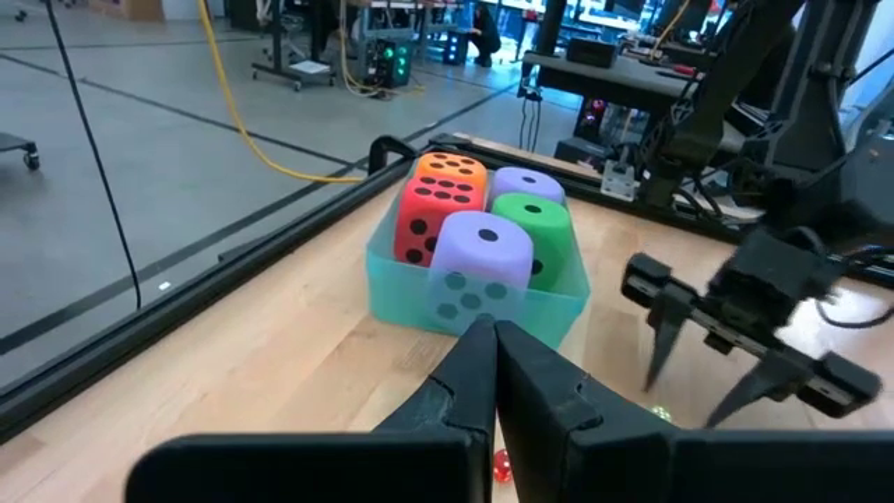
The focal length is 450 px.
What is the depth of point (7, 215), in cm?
177.9
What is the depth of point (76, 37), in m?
4.190
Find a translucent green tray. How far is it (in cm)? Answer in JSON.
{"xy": [548, 312], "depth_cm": 35.5}
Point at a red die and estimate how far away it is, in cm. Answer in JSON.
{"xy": [436, 196], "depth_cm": 42.7}
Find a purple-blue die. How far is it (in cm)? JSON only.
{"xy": [479, 271], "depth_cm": 34.3}
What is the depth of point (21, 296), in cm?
142.4
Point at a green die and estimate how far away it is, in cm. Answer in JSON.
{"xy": [541, 215], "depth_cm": 42.4}
